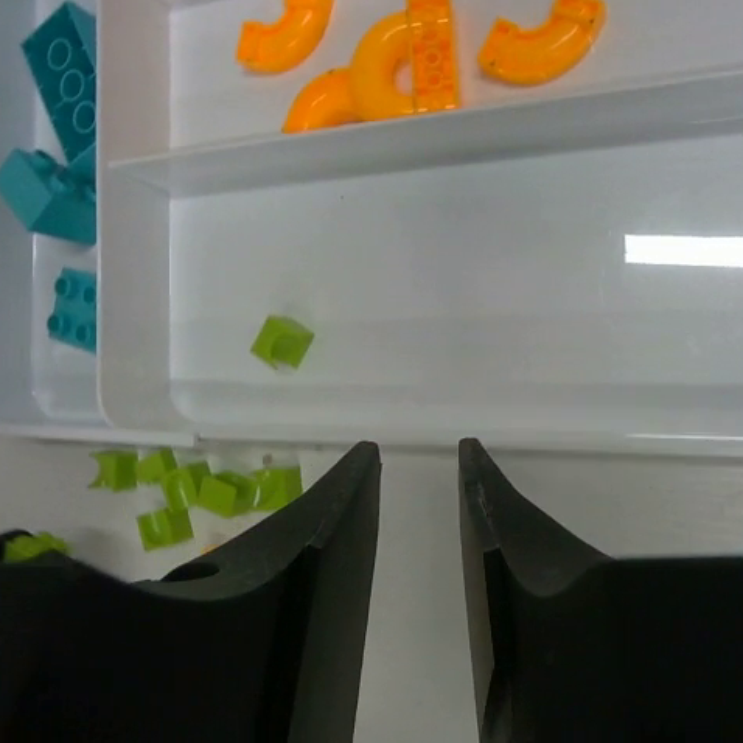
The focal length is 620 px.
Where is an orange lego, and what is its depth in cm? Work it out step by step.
Position in the image: (275, 47)
Edge pixels: (241, 34), (322, 34)
Size in the image = 322 - 241 = 81 px
Real size ≈ 3.2 cm
Depth = focal length × real size / size in the image = 620 × 3.2 / 81 = 24.5 cm
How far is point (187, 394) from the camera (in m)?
0.258
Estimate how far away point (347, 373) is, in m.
0.234
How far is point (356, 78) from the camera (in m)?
0.220
